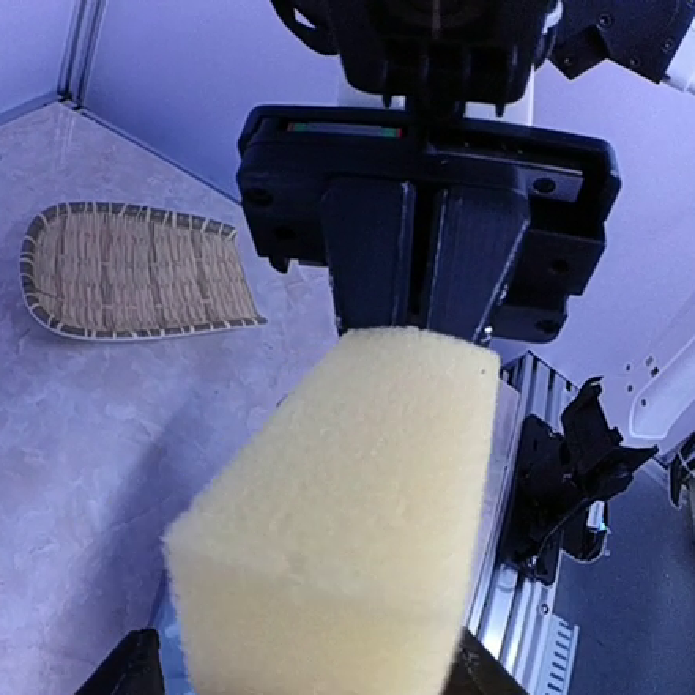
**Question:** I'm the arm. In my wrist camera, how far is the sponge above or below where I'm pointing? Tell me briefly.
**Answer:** 4.8 cm up in the wrist view.

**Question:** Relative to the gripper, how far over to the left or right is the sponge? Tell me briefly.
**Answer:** Around 0.8 cm right.

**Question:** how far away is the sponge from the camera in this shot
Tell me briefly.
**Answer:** Depth: 5.9 cm.

